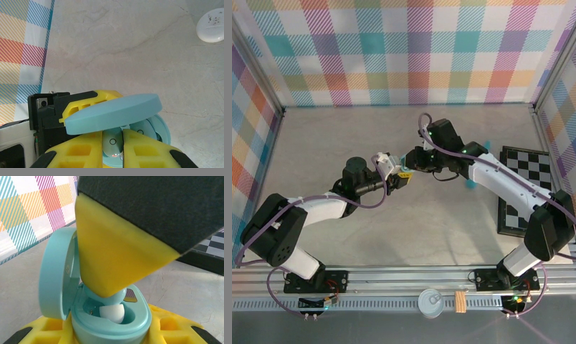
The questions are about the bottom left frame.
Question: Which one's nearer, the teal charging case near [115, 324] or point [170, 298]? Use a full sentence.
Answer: Measured from the camera, the closer of the teal charging case near [115, 324] and point [170, 298] is the teal charging case near [115, 324].

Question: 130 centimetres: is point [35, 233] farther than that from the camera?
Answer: No.

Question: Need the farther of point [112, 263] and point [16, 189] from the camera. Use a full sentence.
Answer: Comparing point [16, 189] and point [112, 263], the more distant object is point [16, 189].

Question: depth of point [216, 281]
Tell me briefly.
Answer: The range from the camera to point [216, 281] is 33.1 centimetres.

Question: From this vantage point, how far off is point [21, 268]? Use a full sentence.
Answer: From where the picture was taken, point [21, 268] is about 40.4 centimetres away.

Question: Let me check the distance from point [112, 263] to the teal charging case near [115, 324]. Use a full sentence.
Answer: The 3D distance between point [112, 263] and the teal charging case near [115, 324] comes to 2.5 centimetres.

